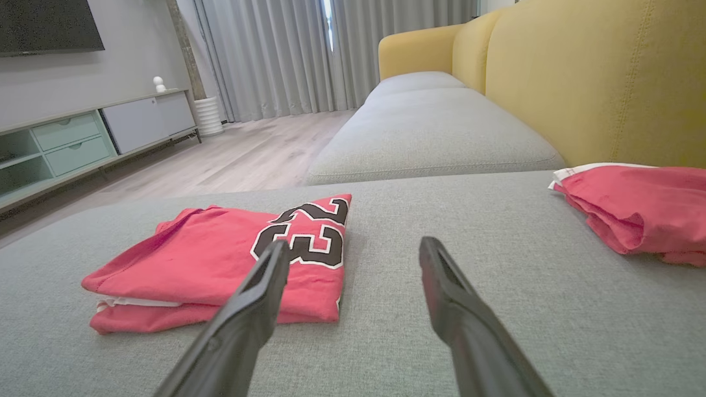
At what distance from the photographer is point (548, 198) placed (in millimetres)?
363

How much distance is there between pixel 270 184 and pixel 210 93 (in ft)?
8.86

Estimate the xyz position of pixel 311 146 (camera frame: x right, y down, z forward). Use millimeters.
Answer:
(-305, -377, 2357)

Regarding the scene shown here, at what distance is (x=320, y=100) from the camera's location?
3.82 metres

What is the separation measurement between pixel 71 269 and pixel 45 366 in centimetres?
15.3

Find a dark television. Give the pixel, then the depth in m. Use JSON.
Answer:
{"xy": [6, 8], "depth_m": 1.784}

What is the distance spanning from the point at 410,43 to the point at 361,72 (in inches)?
41.71

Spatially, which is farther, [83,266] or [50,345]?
[83,266]

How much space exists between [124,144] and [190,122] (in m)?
0.79

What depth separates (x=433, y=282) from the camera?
0.09 meters

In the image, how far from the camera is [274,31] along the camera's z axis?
3.60 meters

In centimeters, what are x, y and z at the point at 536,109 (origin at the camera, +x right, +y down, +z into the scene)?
(47.7, -23.0, 84.8)

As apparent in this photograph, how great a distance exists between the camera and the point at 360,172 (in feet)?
2.21

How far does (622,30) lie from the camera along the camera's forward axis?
20.05 inches

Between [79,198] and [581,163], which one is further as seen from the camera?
[79,198]

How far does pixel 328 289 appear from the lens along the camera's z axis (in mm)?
233

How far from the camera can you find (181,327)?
244 millimetres

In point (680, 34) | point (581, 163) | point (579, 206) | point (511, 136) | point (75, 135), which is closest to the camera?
point (579, 206)
